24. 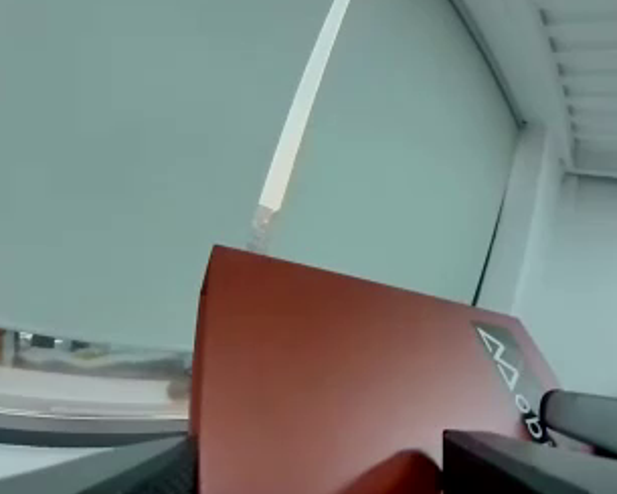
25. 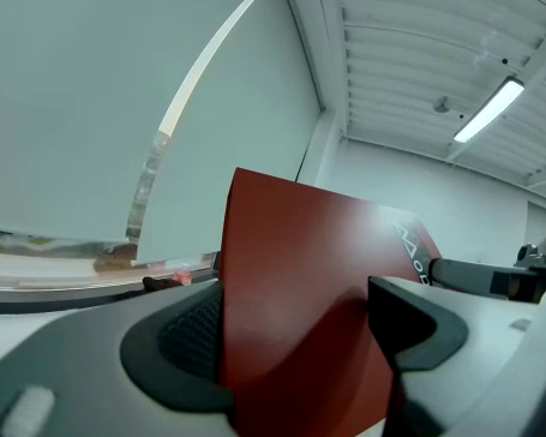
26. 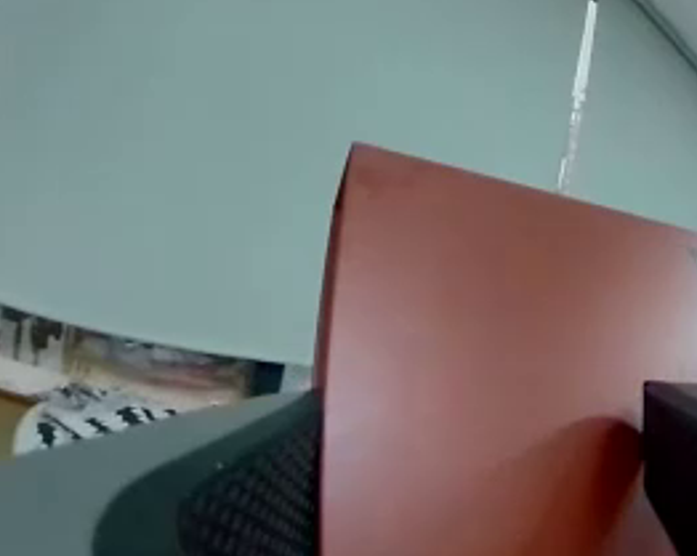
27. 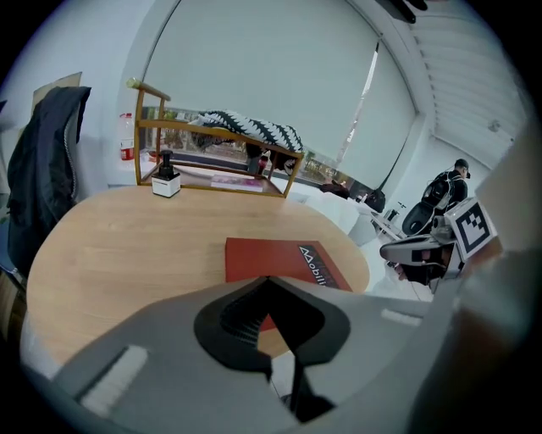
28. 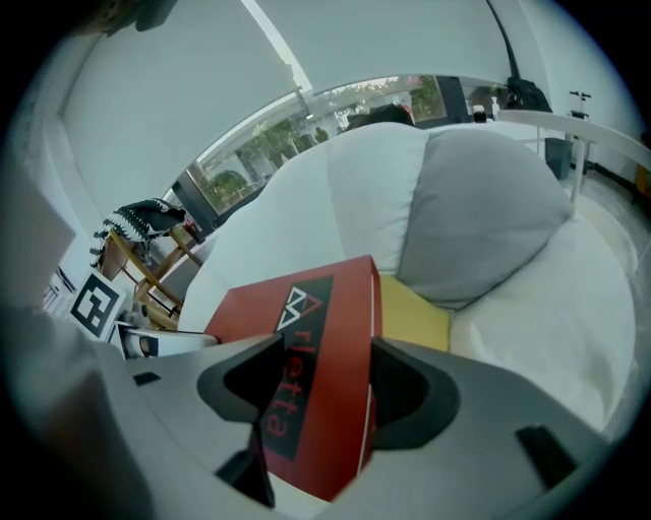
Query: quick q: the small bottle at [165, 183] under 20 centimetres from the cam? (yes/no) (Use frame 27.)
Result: no
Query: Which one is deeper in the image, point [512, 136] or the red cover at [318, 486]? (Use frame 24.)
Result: point [512, 136]
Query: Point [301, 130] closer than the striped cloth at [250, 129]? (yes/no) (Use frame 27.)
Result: no
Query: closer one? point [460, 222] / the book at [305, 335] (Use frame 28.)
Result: the book at [305, 335]
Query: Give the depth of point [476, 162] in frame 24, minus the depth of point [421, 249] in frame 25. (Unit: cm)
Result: 142.3 centimetres
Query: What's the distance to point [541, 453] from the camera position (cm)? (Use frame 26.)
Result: approx. 8.5 centimetres
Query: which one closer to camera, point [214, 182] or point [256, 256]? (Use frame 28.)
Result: point [256, 256]
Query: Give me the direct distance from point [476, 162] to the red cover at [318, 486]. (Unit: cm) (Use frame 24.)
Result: approx. 184.0 centimetres
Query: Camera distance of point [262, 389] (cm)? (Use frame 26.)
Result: approx. 110.2 centimetres
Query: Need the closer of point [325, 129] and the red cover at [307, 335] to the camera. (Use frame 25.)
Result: the red cover at [307, 335]
